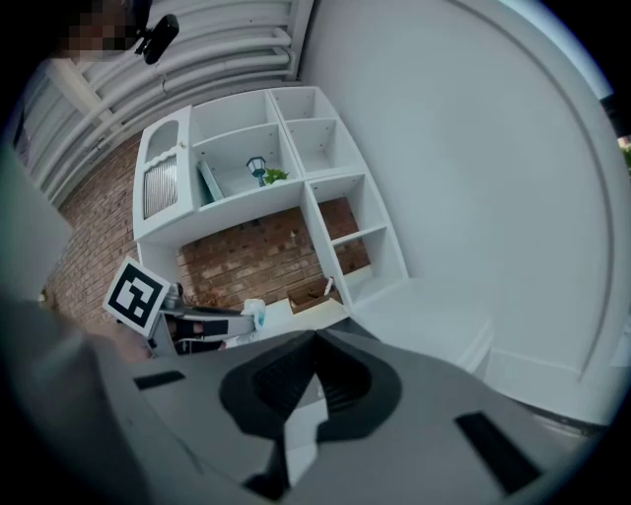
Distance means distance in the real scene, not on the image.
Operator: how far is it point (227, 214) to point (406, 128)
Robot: 78.6 cm
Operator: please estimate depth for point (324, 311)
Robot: 39.0 cm
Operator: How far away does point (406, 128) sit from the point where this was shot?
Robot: 42.2 cm
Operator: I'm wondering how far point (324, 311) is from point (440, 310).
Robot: 30.6 cm
